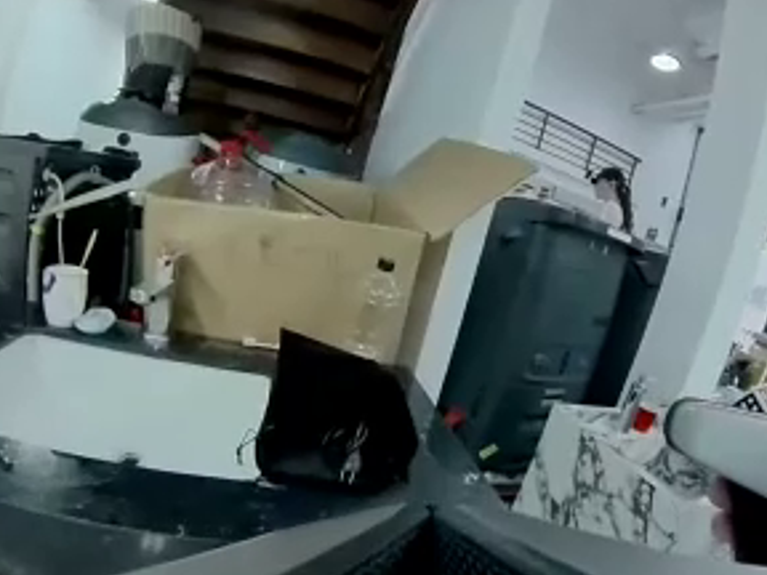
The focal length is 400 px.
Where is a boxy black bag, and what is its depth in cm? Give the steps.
Pixel: (336, 413)
Endpoints: (267, 403), (417, 441)
Apparent size = √((417 − 267)² + (441 − 403)²) = 155 px
Physical size ≈ 19.9 cm
Depth = focal length × physical size / apparent size = 400 × 19.9 / 155 = 51.4 cm
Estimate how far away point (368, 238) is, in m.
0.73
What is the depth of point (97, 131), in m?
1.22
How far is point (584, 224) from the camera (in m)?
1.19
